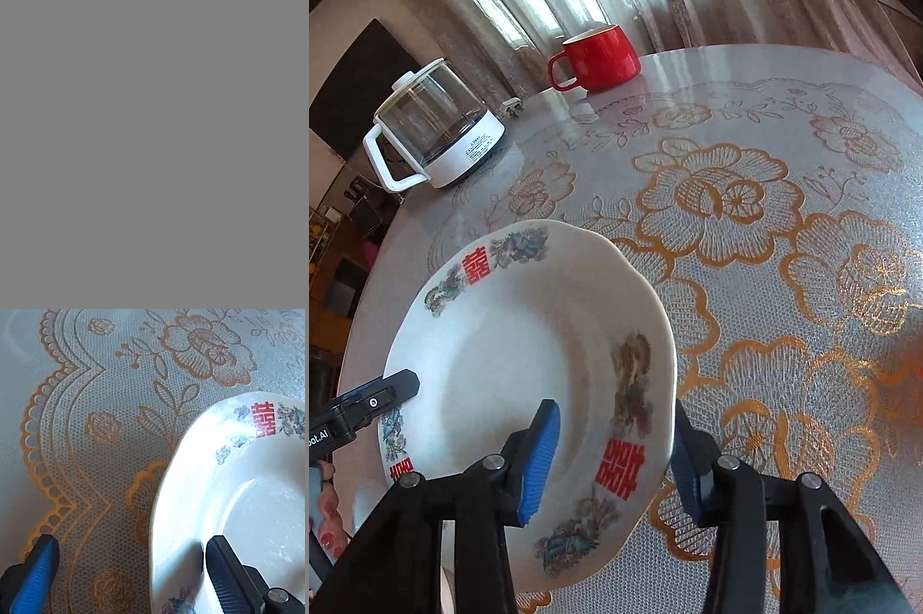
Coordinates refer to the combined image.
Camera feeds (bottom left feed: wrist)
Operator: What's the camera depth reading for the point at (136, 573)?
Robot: 12.9 cm.
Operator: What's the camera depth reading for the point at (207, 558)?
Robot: 11.4 cm.
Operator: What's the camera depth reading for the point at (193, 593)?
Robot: 10.5 cm.
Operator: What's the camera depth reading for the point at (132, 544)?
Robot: 13.4 cm.
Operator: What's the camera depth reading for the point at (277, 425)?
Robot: 16.2 cm.
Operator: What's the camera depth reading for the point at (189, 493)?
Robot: 11.9 cm.
